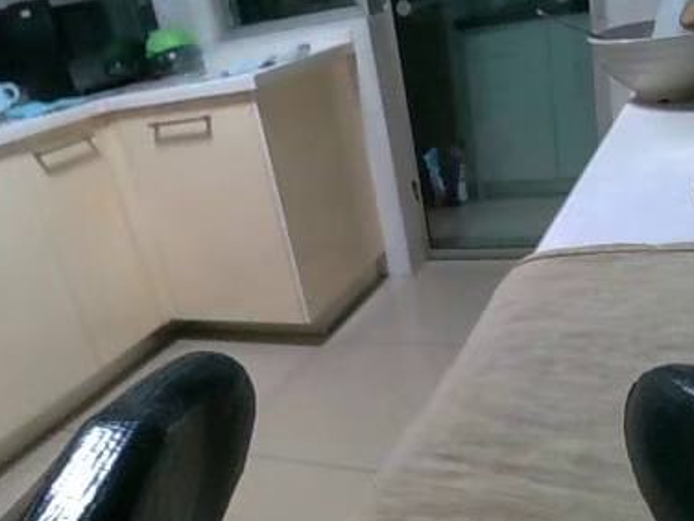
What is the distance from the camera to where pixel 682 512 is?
89 mm

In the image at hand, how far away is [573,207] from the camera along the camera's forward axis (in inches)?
18.61

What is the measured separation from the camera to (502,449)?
0.248 meters

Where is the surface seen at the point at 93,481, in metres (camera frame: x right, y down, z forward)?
(-0.023, 0.020, 0.067)

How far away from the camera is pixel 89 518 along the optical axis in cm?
6.3

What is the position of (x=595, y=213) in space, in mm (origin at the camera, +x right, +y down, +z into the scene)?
(153, -29, 455)

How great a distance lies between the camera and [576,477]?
0.227 m

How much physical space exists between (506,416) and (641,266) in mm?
146

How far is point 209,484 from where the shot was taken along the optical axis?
0.302 feet

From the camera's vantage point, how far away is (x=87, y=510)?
0.210ft

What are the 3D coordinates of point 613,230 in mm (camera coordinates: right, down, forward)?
(154, -17, 424)

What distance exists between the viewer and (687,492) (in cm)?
8.8

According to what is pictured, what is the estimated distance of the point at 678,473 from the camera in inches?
3.52
